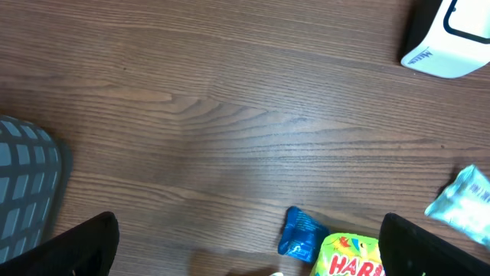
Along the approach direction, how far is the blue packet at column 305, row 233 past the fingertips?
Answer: 15.7 centimeters
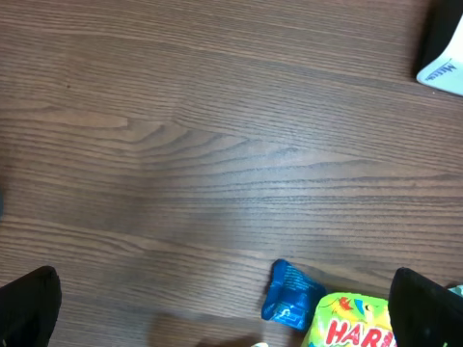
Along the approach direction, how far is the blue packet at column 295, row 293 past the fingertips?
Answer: 15.7 centimeters
